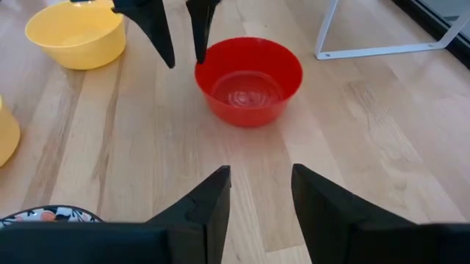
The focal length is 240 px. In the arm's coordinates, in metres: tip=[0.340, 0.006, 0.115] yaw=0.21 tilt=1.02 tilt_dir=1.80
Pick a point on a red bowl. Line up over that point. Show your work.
Red bowl: at (248, 74)
Spot straight below the gripper: (251, 239)
Error right in the image ≈ 0.002 m
Error up in the image ≈ 0.202 m
Image right, in the arm's axes = (cos(yaw), sin(yaw)) = (cos(0.21), sin(0.21)) = (0.978, 0.208)
Image up, in the arm's axes = (-sin(yaw), cos(yaw)) = (-0.208, 0.978)
Move = error right × image right + error up × image up = 0.002 × (0.978, 0.208) + 0.202 × (-0.208, 0.978) = (-0.040, 0.198) m
Target = tip + move = (0.340, 0.006) + (-0.040, 0.198) = (0.300, 0.204) m
Distance to move = √((-0.040)² + 0.198²) = 0.202 m
Already lined up (within 0.02 m)? 0.202 ≥ 0.02, so no
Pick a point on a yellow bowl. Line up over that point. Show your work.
Yellow bowl: at (77, 32)
Spot straight below the gripper: (251, 239)
Error right in the image ≈ -0.258 m
Error up in the image ≈ 0.289 m
Image right, in the arm's axes = (cos(yaw), sin(yaw)) = (cos(0.21), sin(0.21)) = (0.978, 0.208)
Image up, in the arm's axes = (-sin(yaw), cos(yaw)) = (-0.208, 0.978)
Move = error right × image right + error up × image up = -0.258 × (0.978, 0.208) + 0.289 × (-0.208, 0.978) = (-0.312, 0.229) m
Target = tip + move = (0.340, 0.006) + (-0.312, 0.229) = (0.028, 0.235) m
Distance to move = √((-0.312)² + 0.229²) = 0.387 m
Already lined up (within 0.02 m)? 0.387 ≥ 0.02, so no
